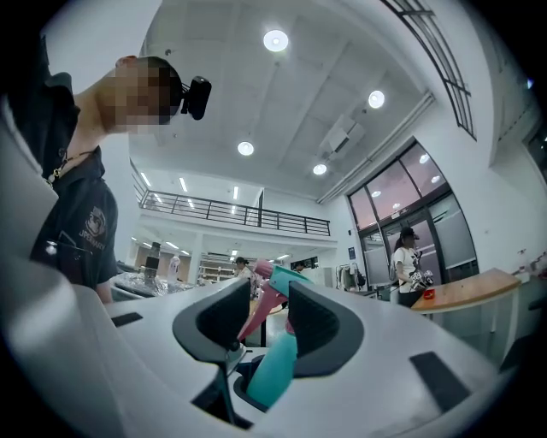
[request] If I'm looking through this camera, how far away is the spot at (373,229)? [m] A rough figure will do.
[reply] 3.4 m
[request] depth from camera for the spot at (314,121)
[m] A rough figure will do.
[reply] 3.2 m
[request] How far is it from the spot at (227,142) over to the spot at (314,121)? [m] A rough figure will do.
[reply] 2.7 m
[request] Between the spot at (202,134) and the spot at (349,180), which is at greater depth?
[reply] The spot at (349,180)
